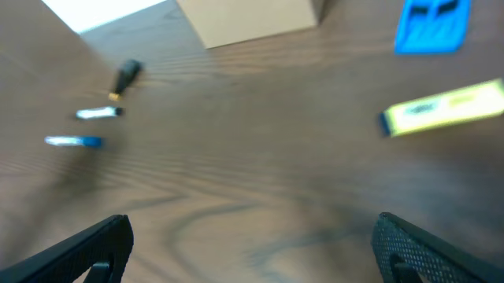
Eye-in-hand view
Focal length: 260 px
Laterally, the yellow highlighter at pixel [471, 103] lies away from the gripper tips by 6.5 inches to the right.
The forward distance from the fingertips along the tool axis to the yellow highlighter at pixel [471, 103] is 4.4 inches.
